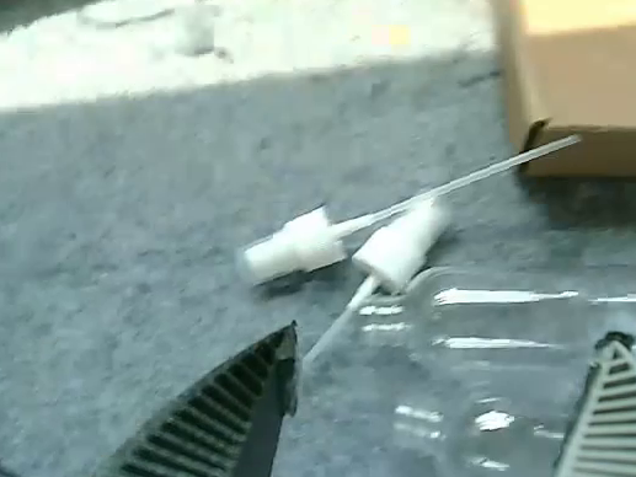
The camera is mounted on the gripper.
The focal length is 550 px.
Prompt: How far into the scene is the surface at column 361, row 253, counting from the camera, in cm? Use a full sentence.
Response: The depth of the surface at column 361, row 253 is 21.2 centimeters.

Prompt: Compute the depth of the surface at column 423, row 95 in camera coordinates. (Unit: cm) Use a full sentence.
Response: From the lens, the surface at column 423, row 95 is about 25.5 centimeters away.

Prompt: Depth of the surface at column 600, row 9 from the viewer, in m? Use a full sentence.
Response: Measured from the camera, the surface at column 600, row 9 is 0.257 meters away.

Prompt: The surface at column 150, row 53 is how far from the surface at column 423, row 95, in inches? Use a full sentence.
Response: The segment joining the surface at column 423, row 95 and the surface at column 150, row 53 has a length of 5.5 inches.

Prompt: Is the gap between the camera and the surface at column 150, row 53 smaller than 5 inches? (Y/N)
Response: N

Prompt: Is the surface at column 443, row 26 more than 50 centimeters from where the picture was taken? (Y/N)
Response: N

